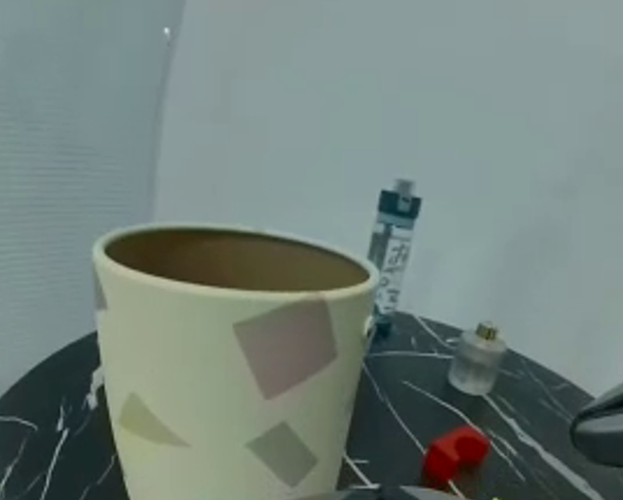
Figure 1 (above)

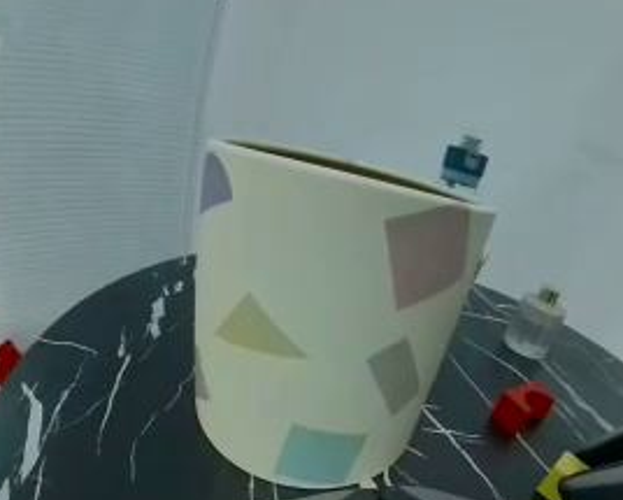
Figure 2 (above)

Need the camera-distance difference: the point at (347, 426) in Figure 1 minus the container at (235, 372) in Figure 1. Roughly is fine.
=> roughly 6 cm
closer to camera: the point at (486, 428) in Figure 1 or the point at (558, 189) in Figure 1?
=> the point at (486, 428) in Figure 1
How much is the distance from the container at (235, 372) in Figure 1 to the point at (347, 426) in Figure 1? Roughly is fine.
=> roughly 11 cm
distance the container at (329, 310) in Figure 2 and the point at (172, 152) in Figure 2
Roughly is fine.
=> roughly 126 cm
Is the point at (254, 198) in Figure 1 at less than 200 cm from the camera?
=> yep
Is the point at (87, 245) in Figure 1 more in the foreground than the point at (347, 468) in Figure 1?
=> nope
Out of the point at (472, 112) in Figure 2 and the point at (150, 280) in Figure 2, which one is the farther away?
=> the point at (472, 112) in Figure 2
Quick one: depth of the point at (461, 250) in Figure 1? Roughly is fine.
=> roughly 75 cm
